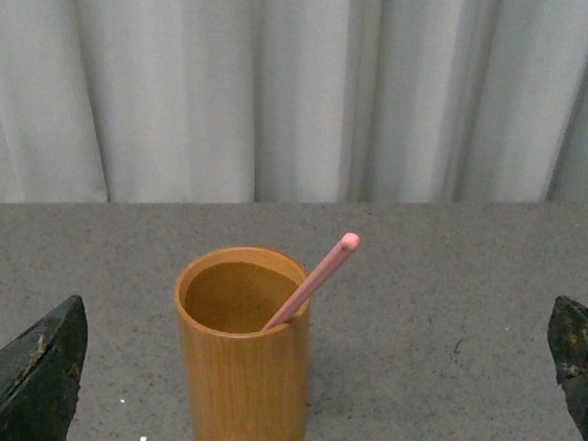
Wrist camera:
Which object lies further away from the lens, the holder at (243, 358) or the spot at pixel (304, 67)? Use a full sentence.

Of the holder at (243, 358) and the spot at pixel (304, 67), the one farther from the camera is the spot at pixel (304, 67).

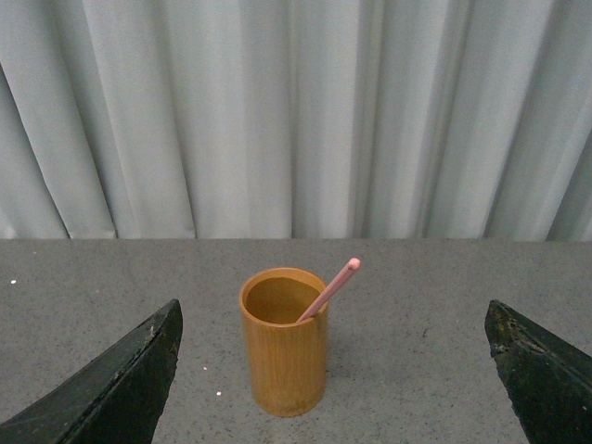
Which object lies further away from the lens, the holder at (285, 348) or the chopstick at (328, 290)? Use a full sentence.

Of the holder at (285, 348) and the chopstick at (328, 290), the one farther from the camera is the holder.

